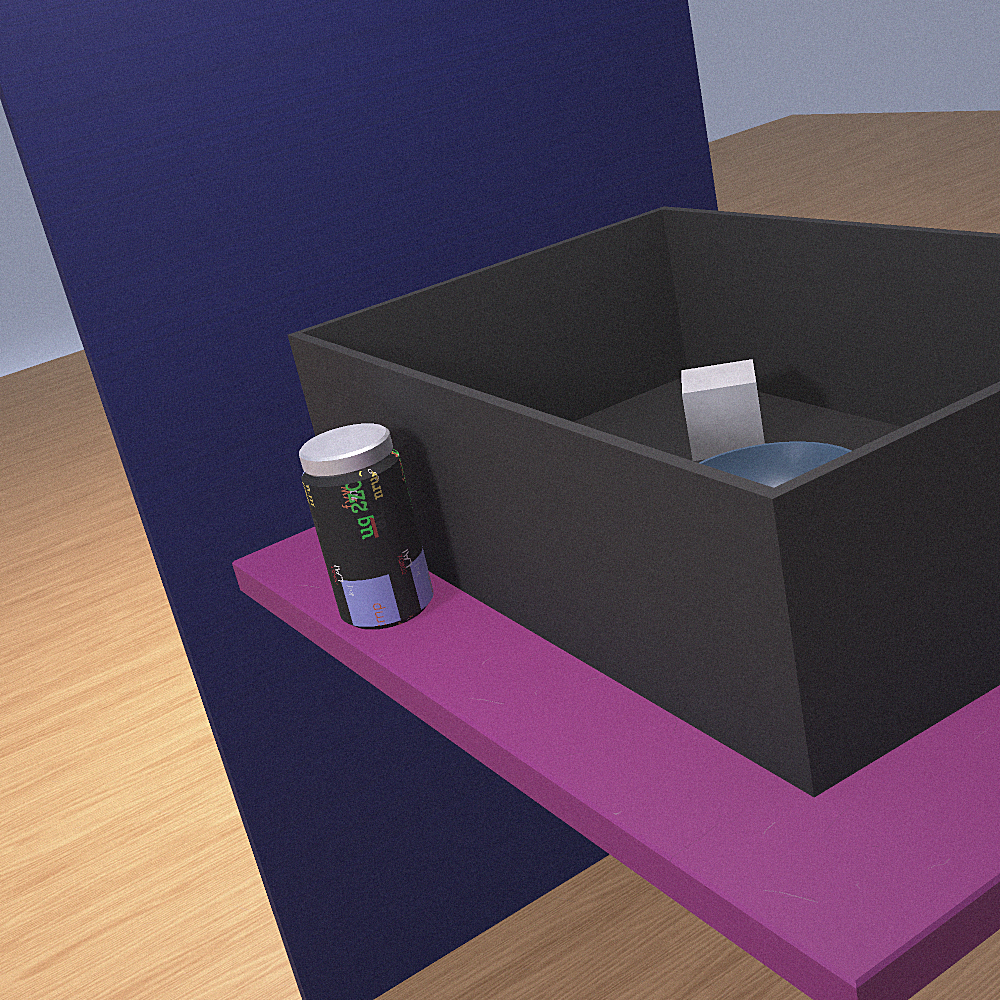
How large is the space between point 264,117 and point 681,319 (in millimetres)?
446

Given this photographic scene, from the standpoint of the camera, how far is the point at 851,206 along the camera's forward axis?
188.42 inches

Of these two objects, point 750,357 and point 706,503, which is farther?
point 750,357

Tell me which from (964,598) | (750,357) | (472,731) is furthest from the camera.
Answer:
(750,357)

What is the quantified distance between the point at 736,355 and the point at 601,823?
25.45 inches

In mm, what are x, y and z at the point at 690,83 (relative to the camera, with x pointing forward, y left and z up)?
(1556, -219, 479)

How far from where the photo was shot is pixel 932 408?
1077mm

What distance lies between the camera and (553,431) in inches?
31.22

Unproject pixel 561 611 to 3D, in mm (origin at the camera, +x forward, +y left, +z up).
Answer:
(873, -40, -72)

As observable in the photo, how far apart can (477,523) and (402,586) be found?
2.95 inches

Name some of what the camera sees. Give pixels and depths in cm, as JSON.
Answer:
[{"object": "jar", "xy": [366, 526], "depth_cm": 93.9}]

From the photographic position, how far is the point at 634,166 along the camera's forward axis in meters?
1.539

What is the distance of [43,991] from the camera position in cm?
173.7

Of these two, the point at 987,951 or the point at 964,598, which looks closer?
the point at 964,598

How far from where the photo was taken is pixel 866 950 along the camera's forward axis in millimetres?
592

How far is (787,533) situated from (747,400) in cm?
48.2

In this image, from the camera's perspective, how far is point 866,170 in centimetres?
528.7

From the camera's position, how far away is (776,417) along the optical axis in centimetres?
119.1
